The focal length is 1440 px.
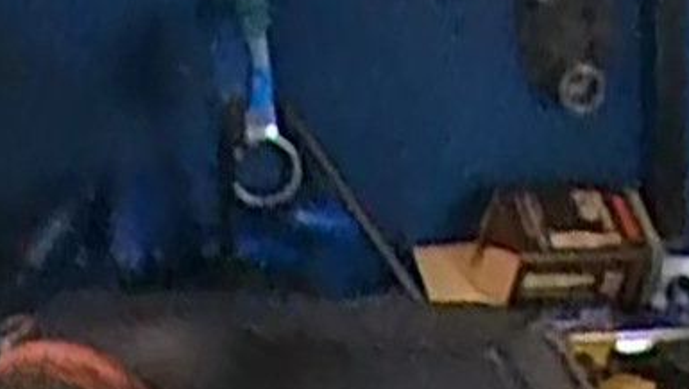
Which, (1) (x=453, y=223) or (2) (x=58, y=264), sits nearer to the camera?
(2) (x=58, y=264)

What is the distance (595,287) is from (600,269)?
0.020 metres

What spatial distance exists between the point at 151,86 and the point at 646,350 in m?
0.405

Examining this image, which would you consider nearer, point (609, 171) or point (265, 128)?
point (265, 128)

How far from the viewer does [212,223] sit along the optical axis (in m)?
1.063

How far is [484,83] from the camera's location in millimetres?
1080

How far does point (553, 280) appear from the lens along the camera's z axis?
1058 mm

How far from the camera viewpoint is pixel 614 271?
3.466 ft

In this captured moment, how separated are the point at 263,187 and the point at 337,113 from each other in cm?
10.4

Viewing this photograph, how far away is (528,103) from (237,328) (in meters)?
0.283

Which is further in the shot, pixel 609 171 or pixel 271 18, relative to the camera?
pixel 609 171

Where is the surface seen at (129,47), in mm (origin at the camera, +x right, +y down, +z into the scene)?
(-151, -104, 1036)

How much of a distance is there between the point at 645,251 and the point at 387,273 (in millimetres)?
200

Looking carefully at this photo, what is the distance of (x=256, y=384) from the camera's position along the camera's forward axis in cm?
108.0

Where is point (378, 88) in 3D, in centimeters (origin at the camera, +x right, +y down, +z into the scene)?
(2.6, -7.9, 108.5)

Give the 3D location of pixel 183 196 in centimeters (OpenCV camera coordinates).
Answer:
(-11.7, 0.1, 106.5)

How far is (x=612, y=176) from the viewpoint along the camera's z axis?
1.142 meters

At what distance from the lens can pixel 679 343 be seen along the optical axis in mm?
1008

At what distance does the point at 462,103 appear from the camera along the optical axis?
1.089m

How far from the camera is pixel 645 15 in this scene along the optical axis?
107.7 cm

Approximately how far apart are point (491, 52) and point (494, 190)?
102mm
